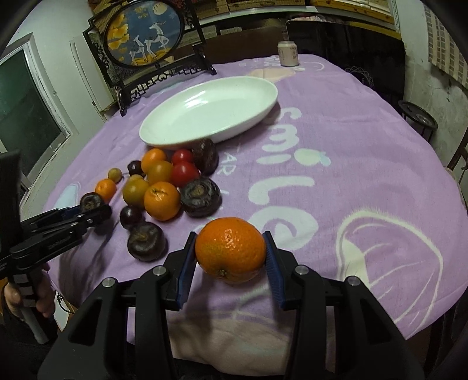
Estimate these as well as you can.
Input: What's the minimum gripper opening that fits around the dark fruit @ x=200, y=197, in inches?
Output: 1.5in.
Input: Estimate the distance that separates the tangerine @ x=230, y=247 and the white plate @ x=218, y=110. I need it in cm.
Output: 28.6cm.
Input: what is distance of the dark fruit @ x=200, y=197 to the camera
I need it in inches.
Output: 6.7in.
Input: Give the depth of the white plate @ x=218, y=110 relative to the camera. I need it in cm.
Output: 31.2cm.
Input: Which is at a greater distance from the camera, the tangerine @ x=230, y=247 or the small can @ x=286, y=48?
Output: The small can.
